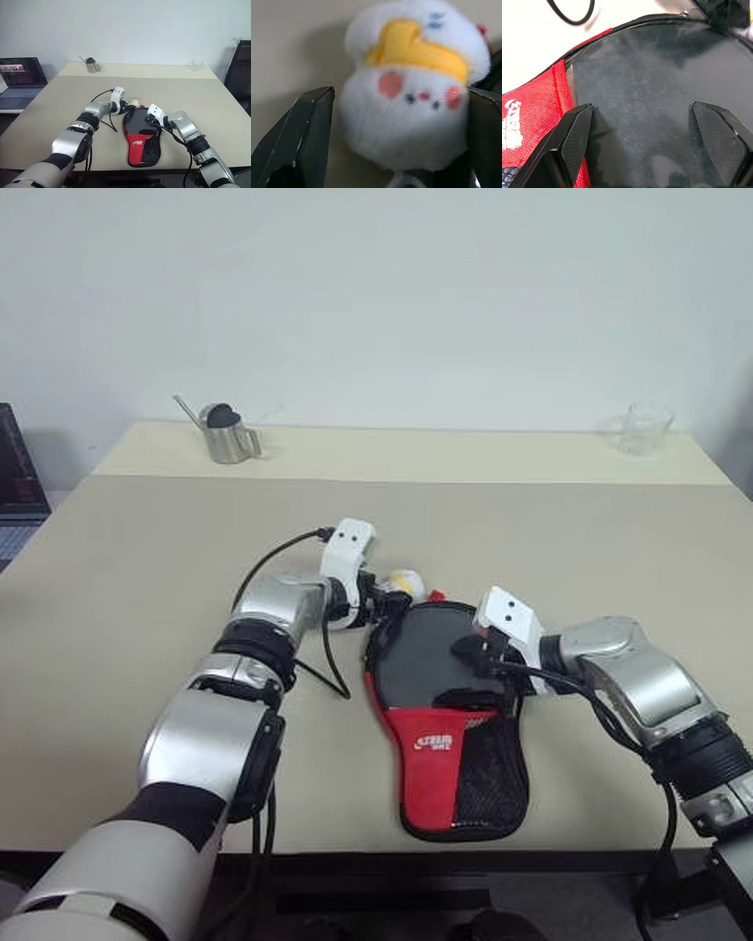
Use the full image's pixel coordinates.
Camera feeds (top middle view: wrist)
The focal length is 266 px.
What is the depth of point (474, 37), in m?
0.101
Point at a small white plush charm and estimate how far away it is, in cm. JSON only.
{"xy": [411, 106], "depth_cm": 8.5}
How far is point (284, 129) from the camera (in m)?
0.070
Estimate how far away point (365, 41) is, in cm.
9.7
